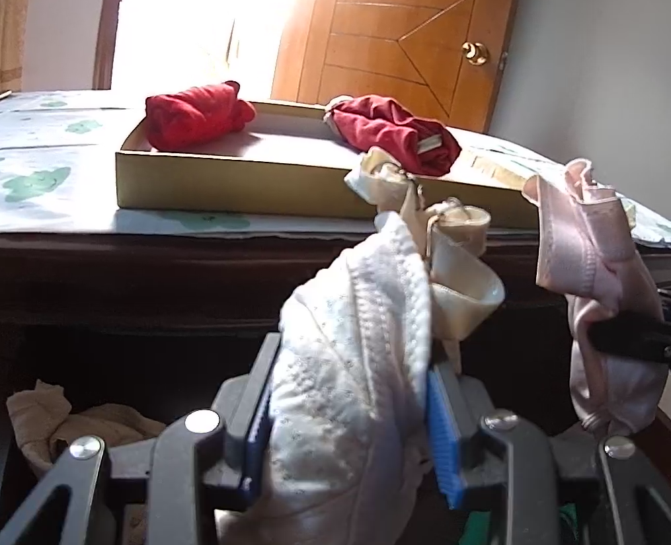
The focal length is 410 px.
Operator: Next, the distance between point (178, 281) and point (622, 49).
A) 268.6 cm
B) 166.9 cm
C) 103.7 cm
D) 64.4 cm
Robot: C)
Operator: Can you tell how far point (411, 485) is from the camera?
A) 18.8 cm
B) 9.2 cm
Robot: B)
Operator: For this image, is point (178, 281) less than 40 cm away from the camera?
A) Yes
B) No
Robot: A)
